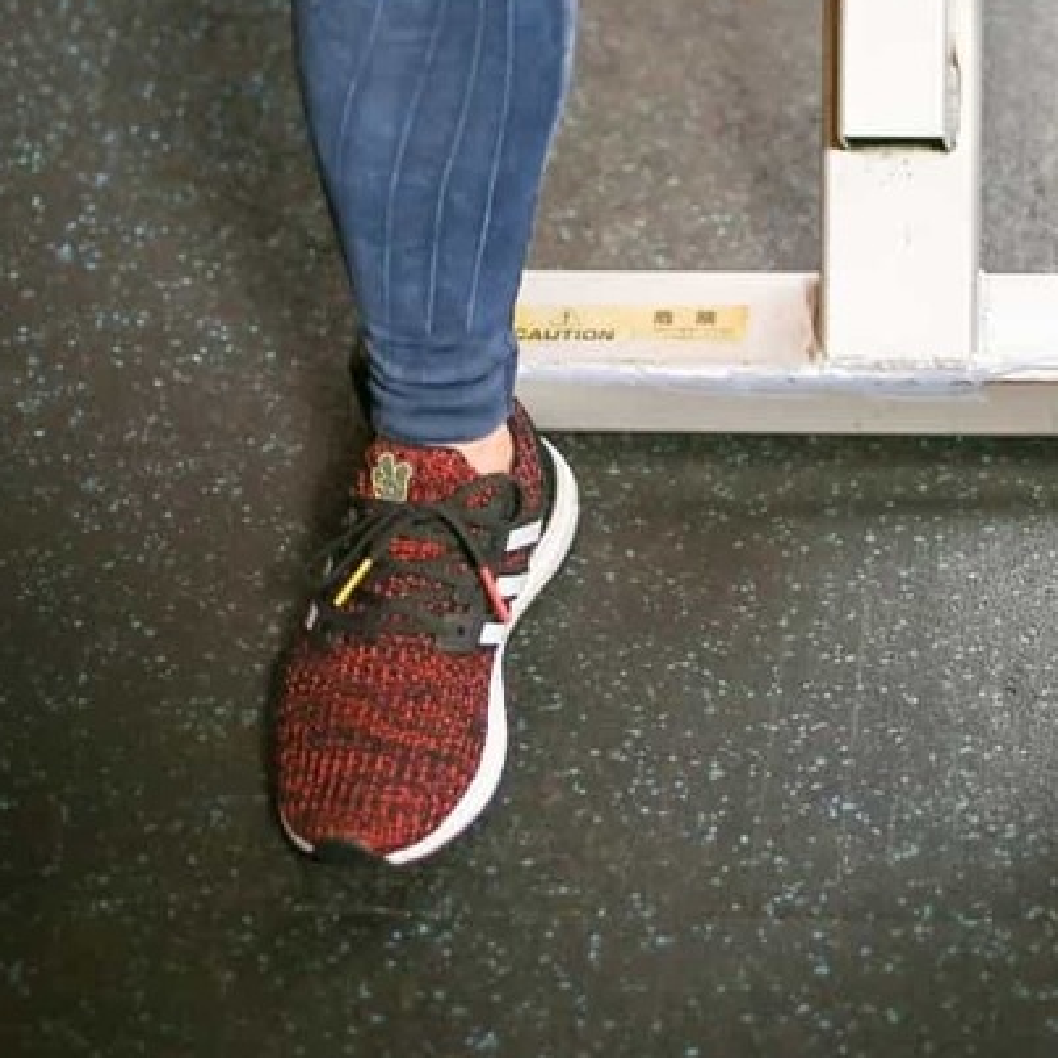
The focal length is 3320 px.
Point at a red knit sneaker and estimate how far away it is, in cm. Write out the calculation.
Position in the image: (416, 647)
Opposite edges: (337, 851), (515, 405)
Apparent span = sqrt((515 - 337)^2 + (851 - 405)^2) = 480 px
Actual span ≈ 20.1 cm
Depth = focal length * actual span / apparent span = 3320 * 20.1 / 480 = 139.0 cm
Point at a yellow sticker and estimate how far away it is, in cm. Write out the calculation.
Position in the image: (631, 324)
Opposite edges: (515, 324), (744, 324)
Apparent span = 744 - 515 = 229 px
Actual span ≈ 10.4 cm
Depth = focal length * actual span / apparent span = 3320 * 10.4 / 229 = 150.8 cm
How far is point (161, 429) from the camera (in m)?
1.548
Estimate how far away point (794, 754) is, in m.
1.409
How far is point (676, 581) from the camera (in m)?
1.477
